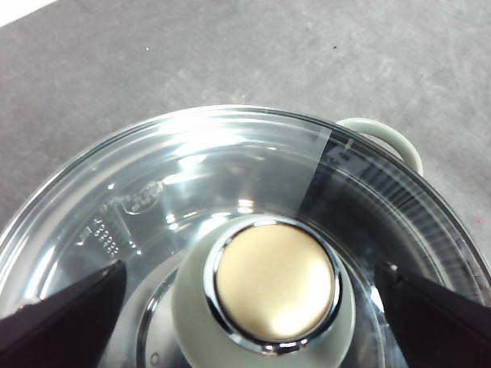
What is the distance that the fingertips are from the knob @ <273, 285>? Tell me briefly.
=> Measured from the fingertips, the knob @ <273, 285> is 0.014 m away.
